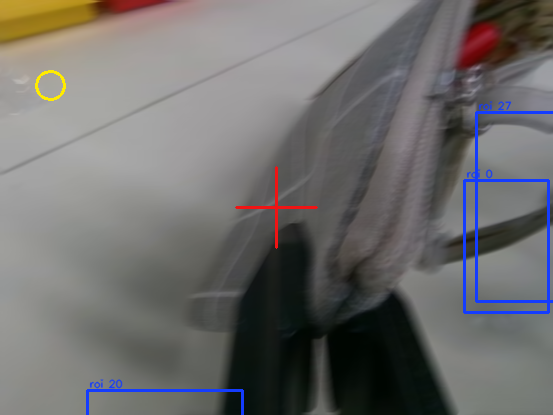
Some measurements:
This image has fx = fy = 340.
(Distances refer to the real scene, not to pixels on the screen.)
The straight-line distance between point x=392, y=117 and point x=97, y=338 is 141 mm.
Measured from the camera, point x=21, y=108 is 240 mm away.
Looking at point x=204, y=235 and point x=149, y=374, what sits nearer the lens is point x=149, y=374.
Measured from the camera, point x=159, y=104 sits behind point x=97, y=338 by 119 mm.
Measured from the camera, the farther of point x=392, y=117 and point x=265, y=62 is point x=265, y=62.
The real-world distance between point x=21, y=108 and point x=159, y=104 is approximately 95 mm.
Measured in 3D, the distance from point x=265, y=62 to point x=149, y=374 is 273 mm.
